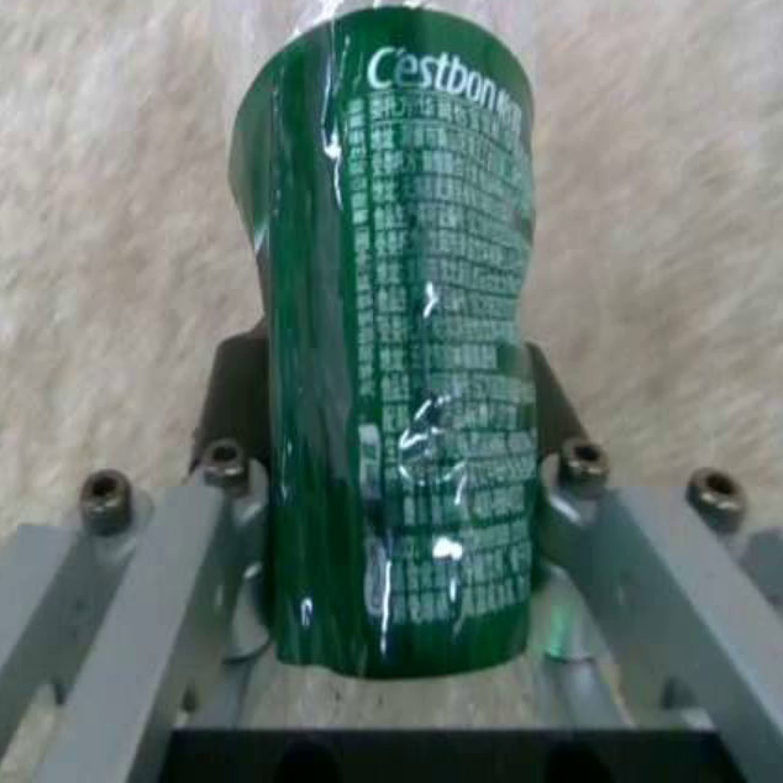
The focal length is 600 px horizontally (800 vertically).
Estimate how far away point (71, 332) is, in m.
0.154
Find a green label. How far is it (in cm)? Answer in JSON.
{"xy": [401, 363], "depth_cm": 8.7}
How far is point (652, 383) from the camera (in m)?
0.143
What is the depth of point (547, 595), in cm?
9.5
